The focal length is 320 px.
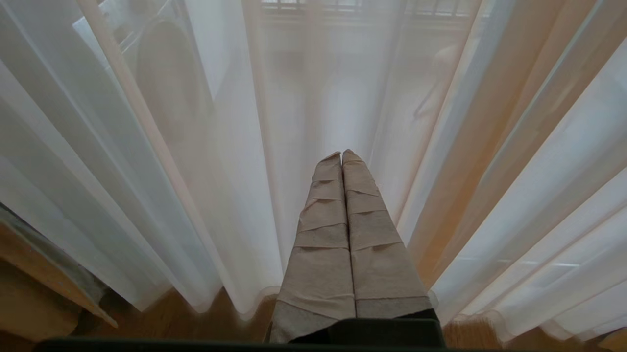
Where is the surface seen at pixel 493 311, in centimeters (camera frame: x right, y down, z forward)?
(60.8, 45.7, 106.0)

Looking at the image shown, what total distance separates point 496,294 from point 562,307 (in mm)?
162

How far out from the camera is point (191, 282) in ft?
3.43

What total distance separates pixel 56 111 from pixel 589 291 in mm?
1266

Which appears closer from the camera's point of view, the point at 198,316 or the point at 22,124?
the point at 22,124

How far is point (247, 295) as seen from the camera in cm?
101.5

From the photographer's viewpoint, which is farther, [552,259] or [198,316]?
[198,316]

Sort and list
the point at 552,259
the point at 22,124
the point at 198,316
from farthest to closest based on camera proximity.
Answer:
the point at 198,316
the point at 552,259
the point at 22,124

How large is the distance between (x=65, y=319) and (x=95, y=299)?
0.11m

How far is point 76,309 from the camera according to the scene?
112.0 cm

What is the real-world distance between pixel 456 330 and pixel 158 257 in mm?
1008

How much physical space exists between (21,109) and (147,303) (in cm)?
79.9

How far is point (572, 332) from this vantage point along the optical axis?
1.01 metres

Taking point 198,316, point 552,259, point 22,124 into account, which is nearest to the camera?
point 22,124

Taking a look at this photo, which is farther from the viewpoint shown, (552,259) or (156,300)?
(156,300)

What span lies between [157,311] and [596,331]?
143.6 centimetres

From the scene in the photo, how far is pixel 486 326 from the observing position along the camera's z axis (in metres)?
1.08

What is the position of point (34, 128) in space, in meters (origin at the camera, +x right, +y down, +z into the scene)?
(-0.525, -0.091, 0.584)

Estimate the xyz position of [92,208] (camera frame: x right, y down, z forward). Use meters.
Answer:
(-0.561, 0.080, 0.790)

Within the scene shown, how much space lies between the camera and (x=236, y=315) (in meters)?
1.09

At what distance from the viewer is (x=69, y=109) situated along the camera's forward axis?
1.835 feet

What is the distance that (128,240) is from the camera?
0.89 metres

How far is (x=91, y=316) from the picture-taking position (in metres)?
1.11
